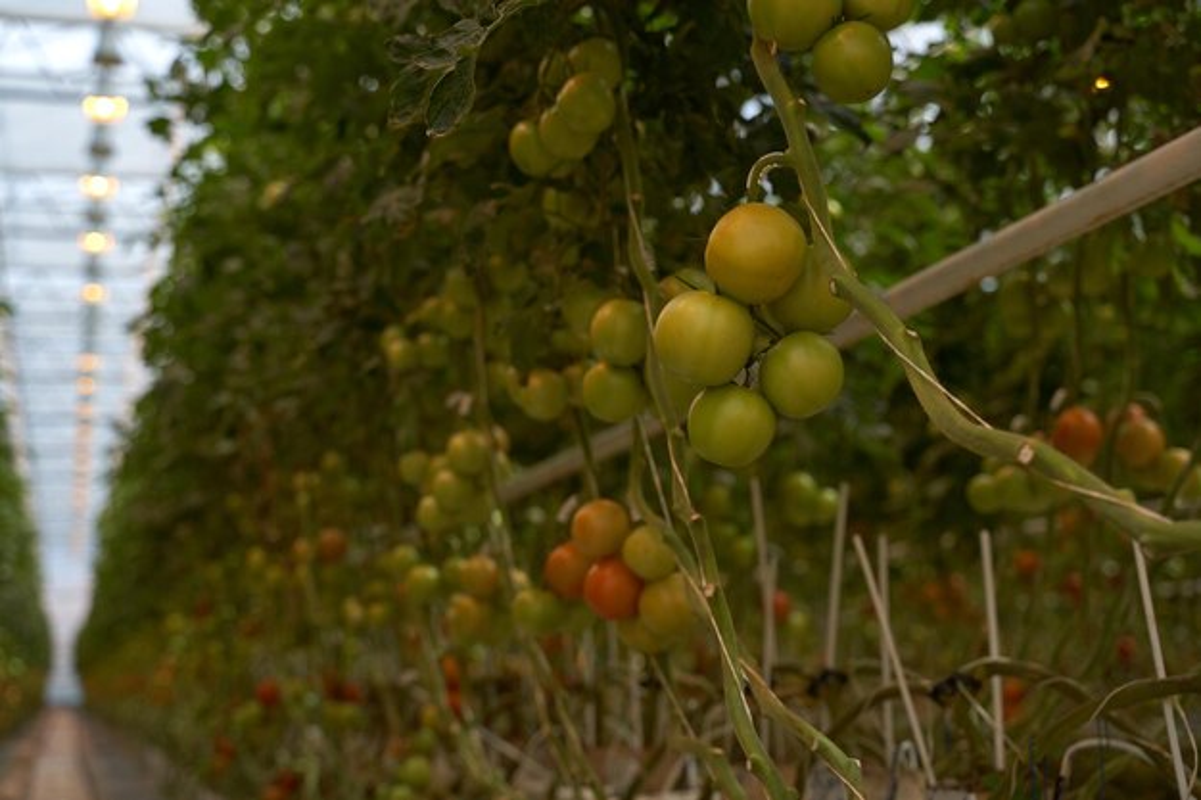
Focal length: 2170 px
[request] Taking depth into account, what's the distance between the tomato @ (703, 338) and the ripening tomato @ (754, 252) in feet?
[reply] 0.2 ft
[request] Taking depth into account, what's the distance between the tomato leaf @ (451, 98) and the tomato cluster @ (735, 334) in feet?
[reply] 1.0 ft
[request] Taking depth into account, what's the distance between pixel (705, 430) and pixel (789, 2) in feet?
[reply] 0.9 ft
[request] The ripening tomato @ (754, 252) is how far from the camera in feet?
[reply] 4.5 ft
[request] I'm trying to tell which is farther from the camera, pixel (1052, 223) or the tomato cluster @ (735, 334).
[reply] pixel (1052, 223)
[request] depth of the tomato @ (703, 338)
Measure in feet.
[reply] 4.6 ft
